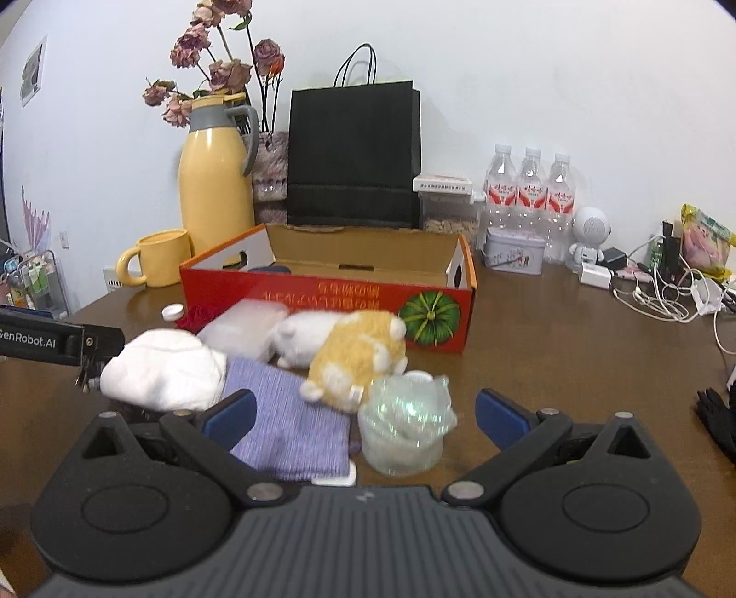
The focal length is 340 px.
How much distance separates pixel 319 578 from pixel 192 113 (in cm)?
66.8

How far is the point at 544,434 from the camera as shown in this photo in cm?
7.4

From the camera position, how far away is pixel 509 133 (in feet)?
1.911

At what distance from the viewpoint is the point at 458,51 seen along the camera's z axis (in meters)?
0.536

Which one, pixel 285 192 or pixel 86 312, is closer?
pixel 86 312

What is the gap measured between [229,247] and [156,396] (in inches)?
10.87

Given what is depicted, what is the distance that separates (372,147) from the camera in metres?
0.571

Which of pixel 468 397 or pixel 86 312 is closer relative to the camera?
pixel 468 397

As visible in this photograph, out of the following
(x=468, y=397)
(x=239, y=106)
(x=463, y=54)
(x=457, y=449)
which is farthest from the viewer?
(x=463, y=54)

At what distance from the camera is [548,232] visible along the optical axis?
0.599 m

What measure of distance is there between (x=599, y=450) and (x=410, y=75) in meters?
0.734

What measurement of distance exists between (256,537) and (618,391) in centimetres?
34.4

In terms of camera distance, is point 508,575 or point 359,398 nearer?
point 508,575

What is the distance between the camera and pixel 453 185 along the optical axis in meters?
0.515

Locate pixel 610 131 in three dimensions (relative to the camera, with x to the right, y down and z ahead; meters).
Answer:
(0.503, -0.365, 0.507)

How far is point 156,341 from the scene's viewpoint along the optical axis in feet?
0.846

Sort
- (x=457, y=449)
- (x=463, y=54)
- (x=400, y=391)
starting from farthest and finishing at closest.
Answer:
(x=463, y=54) → (x=457, y=449) → (x=400, y=391)

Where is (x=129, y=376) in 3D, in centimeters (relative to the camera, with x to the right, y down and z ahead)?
(-19.5, 5.7, 23.0)

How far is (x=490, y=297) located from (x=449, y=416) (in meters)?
0.315

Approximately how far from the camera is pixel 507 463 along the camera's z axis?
64mm

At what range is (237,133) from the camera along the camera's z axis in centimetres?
52.6

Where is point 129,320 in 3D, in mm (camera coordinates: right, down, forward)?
(-325, 17, 387)

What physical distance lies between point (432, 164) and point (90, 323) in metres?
0.681
